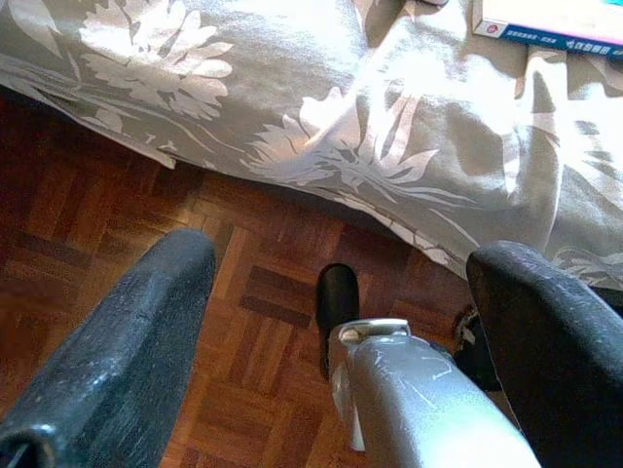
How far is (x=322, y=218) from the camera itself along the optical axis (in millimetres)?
676

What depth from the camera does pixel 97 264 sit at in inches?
25.50

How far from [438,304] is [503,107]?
19.49 inches

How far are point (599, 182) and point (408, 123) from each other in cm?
13.3

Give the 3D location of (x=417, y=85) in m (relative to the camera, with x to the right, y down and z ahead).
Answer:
(0.062, -0.094, 0.244)

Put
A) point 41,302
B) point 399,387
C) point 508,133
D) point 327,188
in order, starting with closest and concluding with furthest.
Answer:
point 399,387
point 508,133
point 327,188
point 41,302

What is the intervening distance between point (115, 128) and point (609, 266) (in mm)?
491

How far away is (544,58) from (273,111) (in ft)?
0.572

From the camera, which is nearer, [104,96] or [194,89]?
[194,89]

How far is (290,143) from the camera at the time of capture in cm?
29.2

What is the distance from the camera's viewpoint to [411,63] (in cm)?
24.1

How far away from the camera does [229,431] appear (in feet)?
2.183

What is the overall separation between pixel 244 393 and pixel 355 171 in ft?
1.654

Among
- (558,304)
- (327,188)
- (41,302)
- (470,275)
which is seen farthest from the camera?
(41,302)

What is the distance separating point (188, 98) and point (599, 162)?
0.284 metres

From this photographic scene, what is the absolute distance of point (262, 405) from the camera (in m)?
0.669

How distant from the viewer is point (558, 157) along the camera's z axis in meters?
0.252

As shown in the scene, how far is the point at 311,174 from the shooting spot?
34.8cm

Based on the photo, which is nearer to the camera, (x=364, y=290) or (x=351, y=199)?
(x=351, y=199)

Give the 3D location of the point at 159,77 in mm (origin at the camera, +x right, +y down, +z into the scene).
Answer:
(-112, -110, 269)

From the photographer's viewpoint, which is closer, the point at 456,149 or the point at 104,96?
the point at 456,149

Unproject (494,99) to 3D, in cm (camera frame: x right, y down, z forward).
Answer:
(11.0, -8.5, 24.2)

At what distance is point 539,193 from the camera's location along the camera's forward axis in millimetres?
269
